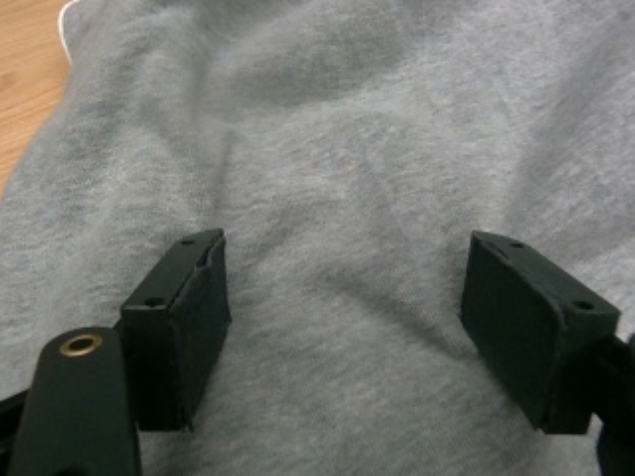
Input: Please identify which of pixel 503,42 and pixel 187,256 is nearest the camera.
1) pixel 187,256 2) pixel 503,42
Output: 1)
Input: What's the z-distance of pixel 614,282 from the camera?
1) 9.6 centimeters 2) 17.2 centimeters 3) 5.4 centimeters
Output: 1)
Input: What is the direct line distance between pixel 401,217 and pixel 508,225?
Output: 2.5 centimeters.
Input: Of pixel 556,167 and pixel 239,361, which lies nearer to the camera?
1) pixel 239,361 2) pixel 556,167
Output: 1)
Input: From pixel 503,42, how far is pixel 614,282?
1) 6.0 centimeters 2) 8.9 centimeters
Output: 2)
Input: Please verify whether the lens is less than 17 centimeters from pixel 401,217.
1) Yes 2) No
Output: 1)
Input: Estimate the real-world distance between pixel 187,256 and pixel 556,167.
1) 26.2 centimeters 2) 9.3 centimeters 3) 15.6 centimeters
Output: 2)
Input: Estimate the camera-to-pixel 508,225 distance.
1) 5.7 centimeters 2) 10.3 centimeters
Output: 2)
